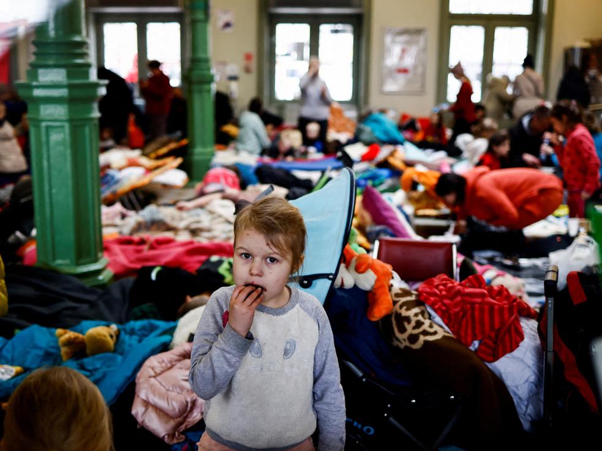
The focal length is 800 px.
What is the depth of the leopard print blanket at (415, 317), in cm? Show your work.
Endpoints: (392, 283), (440, 339)
Actual size ~ 21.9 cm
Apparent size = sqrt((440 - 392)**2 + (339 - 283)**2) = 74 px
Distance = focal length * actual size / apparent size = 800 * 21.9 / 74 = 236.8 cm
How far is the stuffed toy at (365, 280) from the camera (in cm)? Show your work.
Endpoints: (336, 277), (393, 307)
Actual size ~ 19.0 cm
Apparent size = sqrt((393 - 336)**2 + (307 - 277)**2) = 64 px
Distance = focal length * actual size / apparent size = 800 * 19.0 / 64 = 237.5 cm
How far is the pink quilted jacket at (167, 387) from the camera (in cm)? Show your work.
Endpoints: (171, 348), (171, 444)
Actual size ~ 29.2 cm
Apparent size = 444 - 348 = 96 px
Distance = focal length * actual size / apparent size = 800 * 29.2 / 96 = 243.3 cm
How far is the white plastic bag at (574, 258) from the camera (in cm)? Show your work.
Endpoints: (550, 265), (593, 238)
Actual size ~ 18.4 cm
Apparent size = sqrt((593 - 550)**2 + (265 - 238)**2) = 51 px
Distance = focal length * actual size / apparent size = 800 * 18.4 / 51 = 288.6 cm
